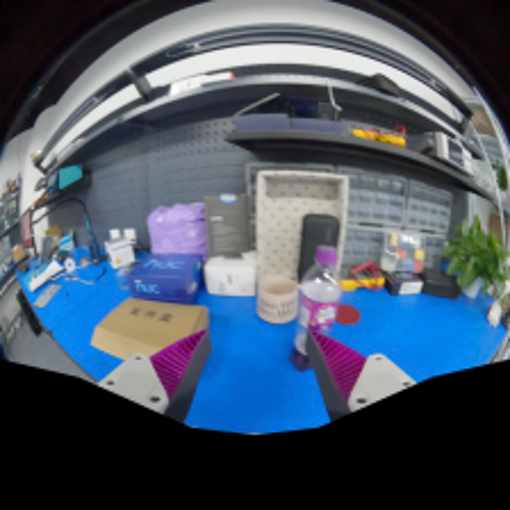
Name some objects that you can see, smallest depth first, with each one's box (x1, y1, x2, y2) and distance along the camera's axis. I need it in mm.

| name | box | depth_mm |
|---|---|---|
| plastic bottle | [291, 246, 342, 371] | 262 |
| brown cardboard box | [91, 298, 209, 360] | 340 |
| tape roll | [257, 275, 298, 323] | 432 |
| red round coaster | [337, 305, 360, 326] | 477 |
| blue NUC box | [128, 255, 203, 305] | 479 |
| black box | [382, 271, 423, 296] | 517 |
| black speaker | [298, 214, 339, 280] | 543 |
| white box | [205, 253, 257, 296] | 577 |
| dark gray box | [205, 194, 250, 257] | 619 |
| purple plastic bag | [148, 203, 207, 260] | 625 |
| white box | [105, 239, 134, 269] | 769 |

